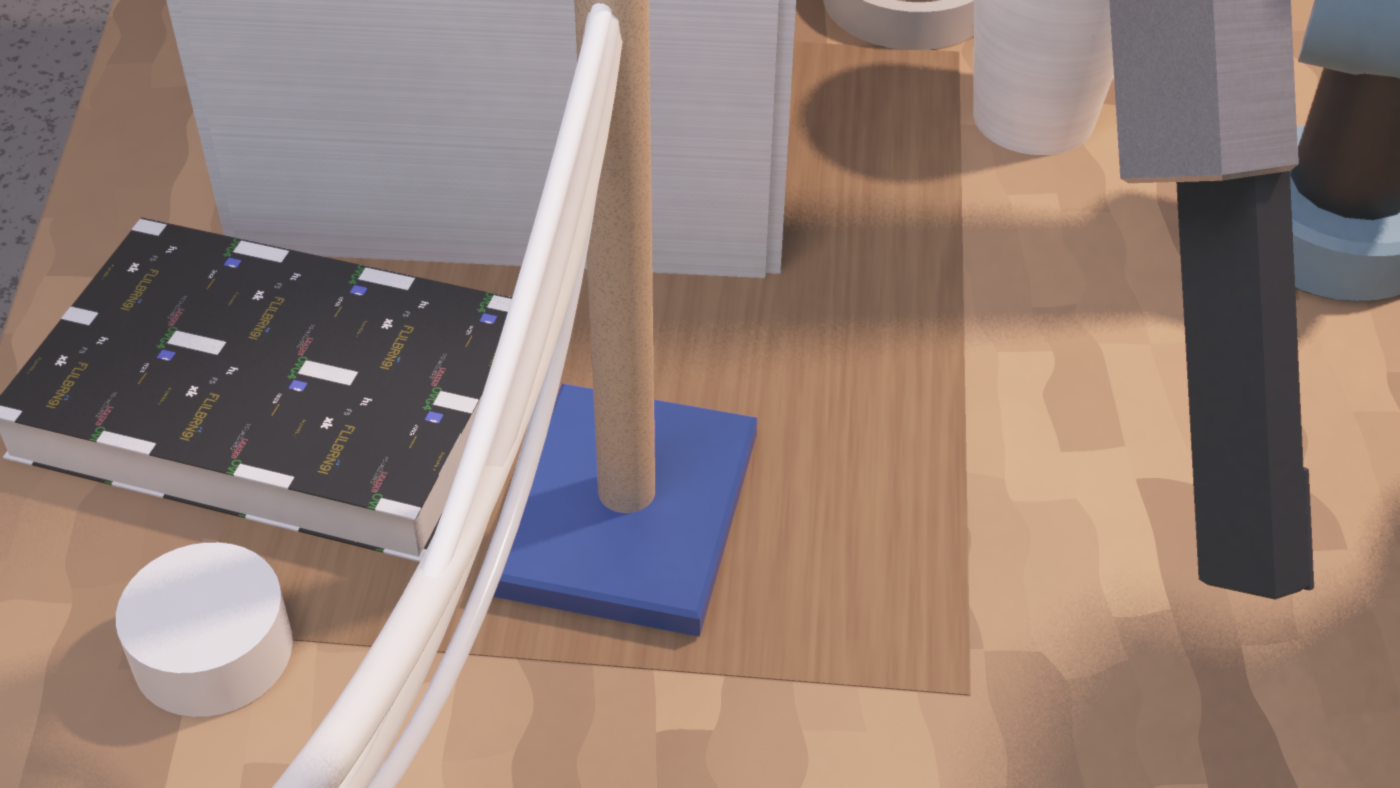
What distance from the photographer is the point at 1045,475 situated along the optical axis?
2.399 ft

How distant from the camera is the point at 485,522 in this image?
473mm

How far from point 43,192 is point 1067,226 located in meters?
1.334

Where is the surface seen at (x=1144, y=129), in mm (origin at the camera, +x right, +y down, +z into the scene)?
(77, -46, 305)

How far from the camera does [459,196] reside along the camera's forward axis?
31.01 inches

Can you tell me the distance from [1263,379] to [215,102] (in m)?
0.559

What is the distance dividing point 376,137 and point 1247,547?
0.529m

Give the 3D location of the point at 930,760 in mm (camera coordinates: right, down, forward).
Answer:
(83, 132, 636)

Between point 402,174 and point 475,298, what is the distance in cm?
6.9

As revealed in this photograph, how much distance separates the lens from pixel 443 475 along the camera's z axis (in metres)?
0.704

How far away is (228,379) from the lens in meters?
0.726

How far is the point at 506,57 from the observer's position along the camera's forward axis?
732mm

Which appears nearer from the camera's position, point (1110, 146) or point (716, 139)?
point (716, 139)

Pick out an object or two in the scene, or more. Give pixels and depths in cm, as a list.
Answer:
- book (262,386): 72.3 cm

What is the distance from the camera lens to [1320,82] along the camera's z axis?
774mm

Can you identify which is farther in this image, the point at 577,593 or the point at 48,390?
the point at 48,390

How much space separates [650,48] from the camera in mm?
724

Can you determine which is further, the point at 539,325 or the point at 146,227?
the point at 146,227
